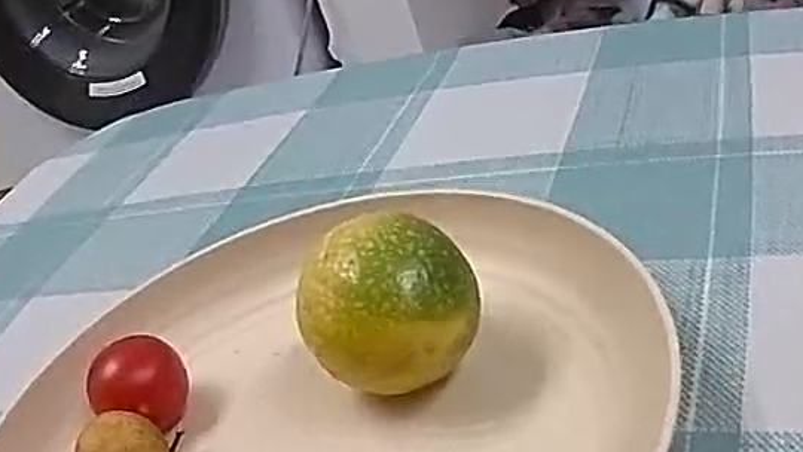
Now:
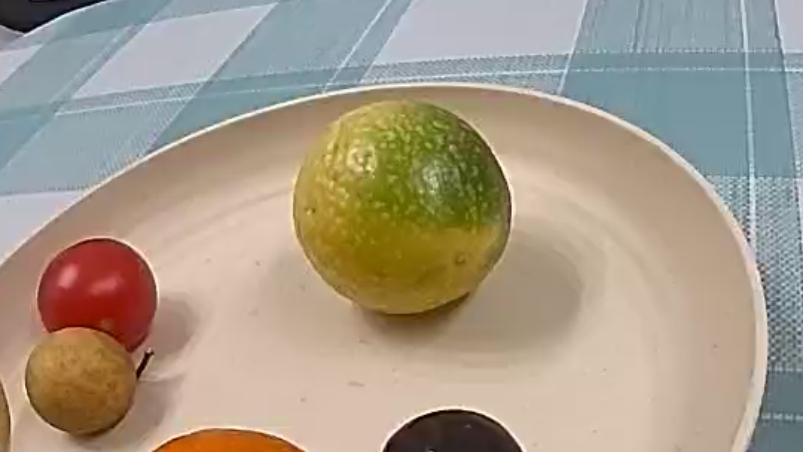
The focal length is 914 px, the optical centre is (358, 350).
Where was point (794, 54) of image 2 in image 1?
[764, 137]
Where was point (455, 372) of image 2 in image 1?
[436, 441]
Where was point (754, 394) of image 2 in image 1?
[660, 451]
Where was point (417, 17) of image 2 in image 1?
[428, 121]
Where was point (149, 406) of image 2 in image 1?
out of view
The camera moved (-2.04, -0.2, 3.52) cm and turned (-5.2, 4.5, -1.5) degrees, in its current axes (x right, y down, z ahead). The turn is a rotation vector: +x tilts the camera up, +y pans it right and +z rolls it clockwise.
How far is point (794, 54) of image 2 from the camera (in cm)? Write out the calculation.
In image 1: (764, 137)
Lens distortion: too large to triangulate
Depth by eye ~ 26.8 cm
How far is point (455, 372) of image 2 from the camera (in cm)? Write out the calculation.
In image 1: (436, 441)
Lens distortion: small
With the camera's turn undone = (436, 441) rotated by (5.2, -4.5, 1.5) degrees = (362, 359)
Parallax in x = 362 - 455 = -93 px
Pixels from centre = 362 - 358 = 4 px
Depth = (focal length * move right - pixels from centre * move ahead) / parallax = (914 * (-2.04) - 4 * 3.52) / (-93) = (-1864.56 - 14.08) / (-93) = -1878.64 / (-93) = 20.2 cm
